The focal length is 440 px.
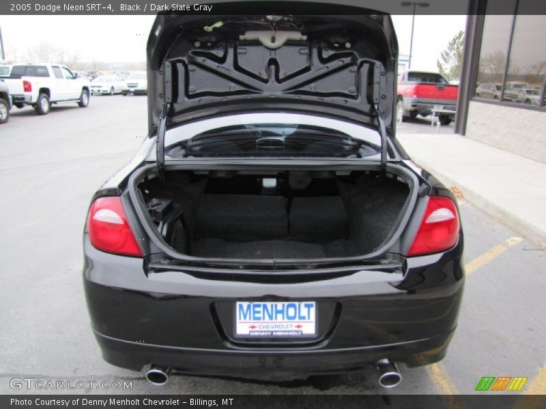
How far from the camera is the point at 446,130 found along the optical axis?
14.2 metres

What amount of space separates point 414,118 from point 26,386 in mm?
18109

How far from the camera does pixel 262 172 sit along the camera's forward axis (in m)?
2.79

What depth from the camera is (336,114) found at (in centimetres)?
292

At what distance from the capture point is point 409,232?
6.71ft

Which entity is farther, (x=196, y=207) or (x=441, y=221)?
(x=196, y=207)

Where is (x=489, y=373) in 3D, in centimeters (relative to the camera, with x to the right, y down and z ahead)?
(127, 99, 255)

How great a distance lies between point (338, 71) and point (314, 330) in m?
1.90

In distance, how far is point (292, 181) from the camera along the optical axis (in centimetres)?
359

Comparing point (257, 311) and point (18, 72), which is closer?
point (257, 311)

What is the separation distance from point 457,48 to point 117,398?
54.4m

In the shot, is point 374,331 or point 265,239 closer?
point 374,331

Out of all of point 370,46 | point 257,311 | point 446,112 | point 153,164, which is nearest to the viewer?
point 257,311

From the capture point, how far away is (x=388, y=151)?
265 cm

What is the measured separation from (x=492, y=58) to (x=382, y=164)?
1025cm

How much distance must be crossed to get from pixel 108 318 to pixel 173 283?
0.37 meters

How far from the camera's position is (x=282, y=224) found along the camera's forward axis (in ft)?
11.8

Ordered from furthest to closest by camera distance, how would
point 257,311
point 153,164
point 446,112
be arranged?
point 446,112 → point 153,164 → point 257,311

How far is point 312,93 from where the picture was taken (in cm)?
307

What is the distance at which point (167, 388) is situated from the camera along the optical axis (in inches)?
96.2

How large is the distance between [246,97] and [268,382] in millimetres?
1834

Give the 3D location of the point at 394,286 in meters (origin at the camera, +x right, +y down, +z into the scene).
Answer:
(0.53, 0.36, 1.90)

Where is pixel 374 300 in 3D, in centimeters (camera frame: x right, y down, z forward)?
(44, 42, 188)
